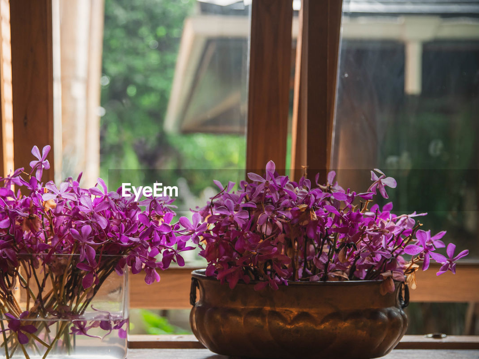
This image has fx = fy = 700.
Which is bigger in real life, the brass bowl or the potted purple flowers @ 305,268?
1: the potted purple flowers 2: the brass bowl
1

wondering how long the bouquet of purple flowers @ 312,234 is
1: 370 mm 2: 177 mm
1

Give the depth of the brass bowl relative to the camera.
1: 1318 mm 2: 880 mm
2

